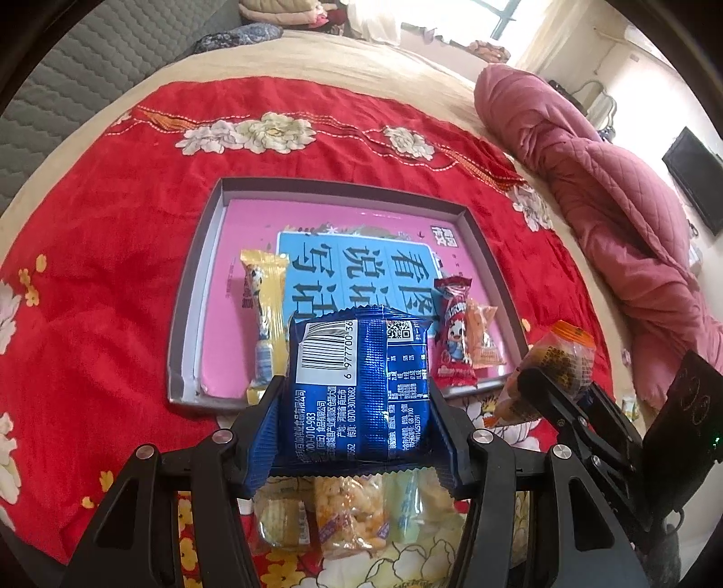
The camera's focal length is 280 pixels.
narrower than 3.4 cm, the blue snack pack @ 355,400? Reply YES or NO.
NO
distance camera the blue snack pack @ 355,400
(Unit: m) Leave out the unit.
0.093
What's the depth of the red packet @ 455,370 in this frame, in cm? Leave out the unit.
21.4
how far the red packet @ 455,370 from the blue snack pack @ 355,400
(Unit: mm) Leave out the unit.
147
